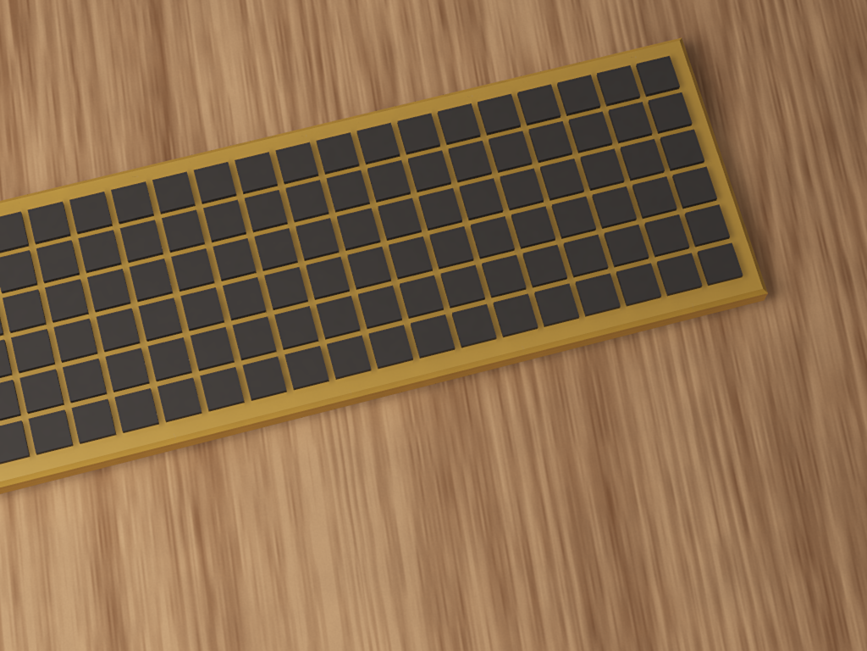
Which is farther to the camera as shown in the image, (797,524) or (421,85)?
(421,85)

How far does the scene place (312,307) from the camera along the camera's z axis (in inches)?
35.52

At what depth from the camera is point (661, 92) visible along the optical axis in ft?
3.073

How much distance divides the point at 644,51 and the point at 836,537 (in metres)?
0.239

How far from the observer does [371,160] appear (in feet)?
3.022

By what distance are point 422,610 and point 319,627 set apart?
44mm

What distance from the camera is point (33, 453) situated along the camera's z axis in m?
0.879

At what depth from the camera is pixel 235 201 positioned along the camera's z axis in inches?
35.98

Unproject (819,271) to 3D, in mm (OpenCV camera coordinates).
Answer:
(175, -24, 926)

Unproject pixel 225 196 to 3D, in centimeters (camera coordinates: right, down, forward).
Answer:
(-9.3, -5.8, 91.5)

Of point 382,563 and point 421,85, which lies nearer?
point 382,563

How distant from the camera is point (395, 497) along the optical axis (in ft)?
2.921

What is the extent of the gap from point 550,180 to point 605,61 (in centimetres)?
6.6

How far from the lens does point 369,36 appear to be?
3.147 feet

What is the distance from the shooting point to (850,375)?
0.911 meters

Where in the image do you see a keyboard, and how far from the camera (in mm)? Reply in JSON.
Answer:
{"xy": [361, 261], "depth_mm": 906}

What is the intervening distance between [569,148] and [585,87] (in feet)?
0.103
